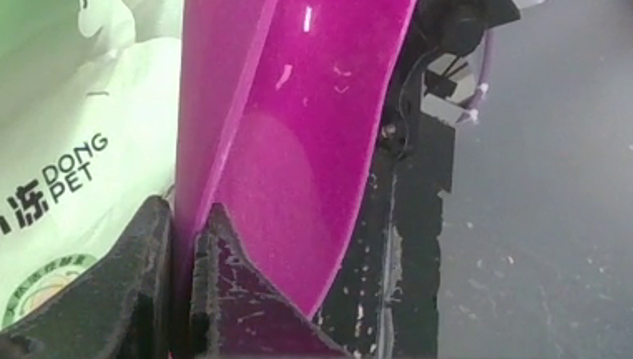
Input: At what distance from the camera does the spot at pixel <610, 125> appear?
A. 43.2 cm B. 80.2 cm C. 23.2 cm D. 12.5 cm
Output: B. 80.2 cm
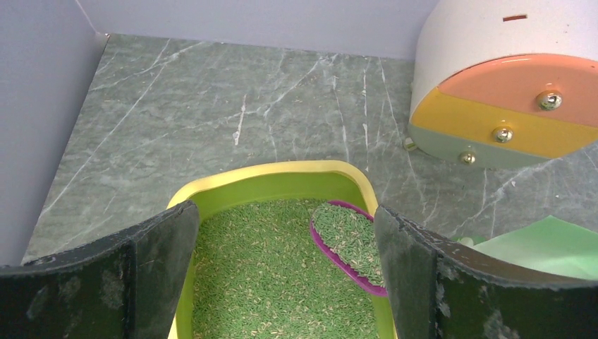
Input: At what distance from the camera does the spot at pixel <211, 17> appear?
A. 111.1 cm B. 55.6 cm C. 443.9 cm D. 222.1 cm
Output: B. 55.6 cm
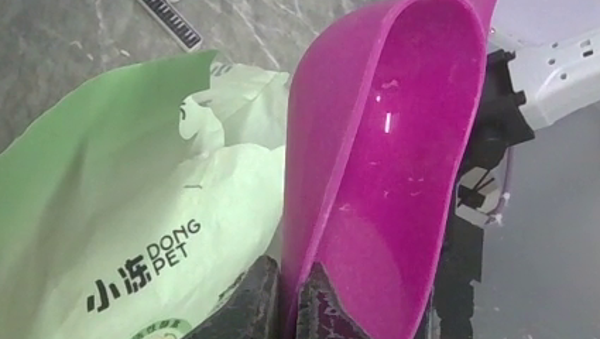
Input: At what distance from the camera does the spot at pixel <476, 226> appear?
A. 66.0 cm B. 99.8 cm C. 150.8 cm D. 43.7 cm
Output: A. 66.0 cm
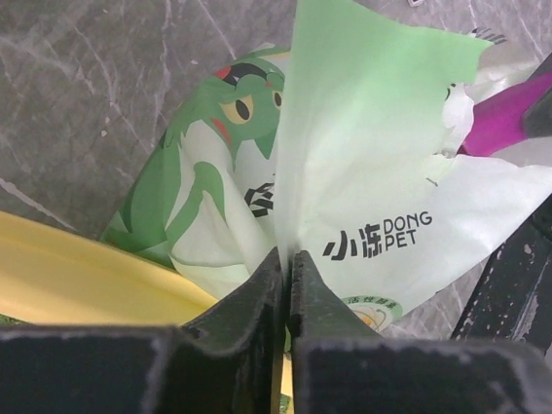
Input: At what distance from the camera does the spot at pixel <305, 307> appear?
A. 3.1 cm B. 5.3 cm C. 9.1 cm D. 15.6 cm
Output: C. 9.1 cm
